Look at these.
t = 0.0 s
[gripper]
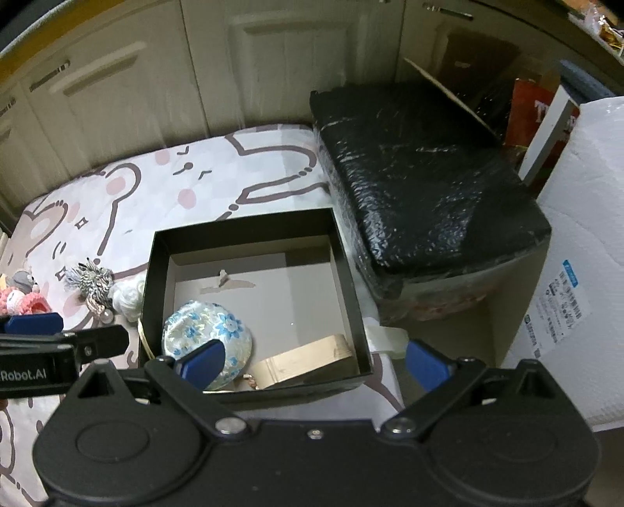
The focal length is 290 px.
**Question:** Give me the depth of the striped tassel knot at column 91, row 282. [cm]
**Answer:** About 28.1 cm.

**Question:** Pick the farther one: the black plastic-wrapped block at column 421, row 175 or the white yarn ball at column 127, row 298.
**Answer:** The black plastic-wrapped block.

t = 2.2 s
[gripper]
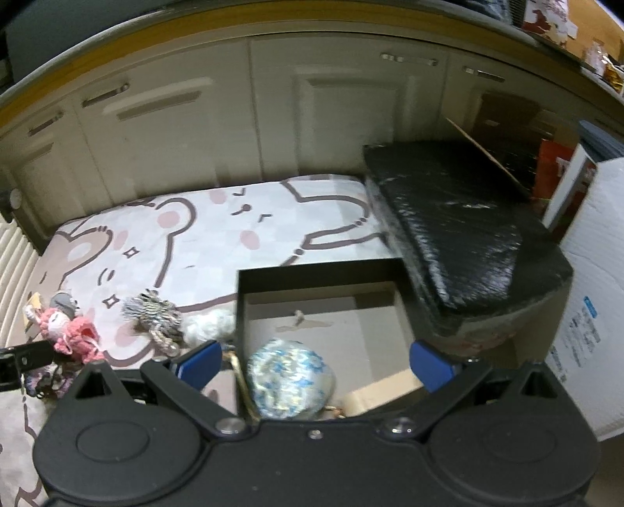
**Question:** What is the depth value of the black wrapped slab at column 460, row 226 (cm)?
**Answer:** About 35.1 cm.

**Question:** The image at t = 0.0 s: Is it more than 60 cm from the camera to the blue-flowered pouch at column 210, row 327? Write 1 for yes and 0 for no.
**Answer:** 0

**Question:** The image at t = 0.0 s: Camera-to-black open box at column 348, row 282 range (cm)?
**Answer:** About 26.6 cm.

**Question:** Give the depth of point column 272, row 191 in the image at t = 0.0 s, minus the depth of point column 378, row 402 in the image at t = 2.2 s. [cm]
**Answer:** 14.9 cm.

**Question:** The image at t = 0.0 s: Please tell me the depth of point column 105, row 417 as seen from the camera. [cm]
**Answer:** About 4.7 cm.

